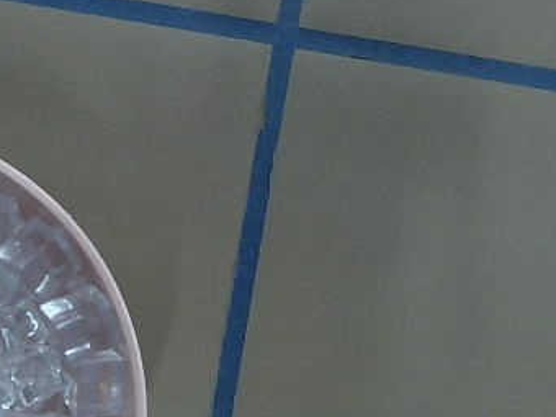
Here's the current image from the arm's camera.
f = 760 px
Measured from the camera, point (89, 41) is 34.9 centimeters away.
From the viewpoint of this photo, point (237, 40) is 35.5 centimeters away.
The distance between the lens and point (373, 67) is 35.9 centimeters.
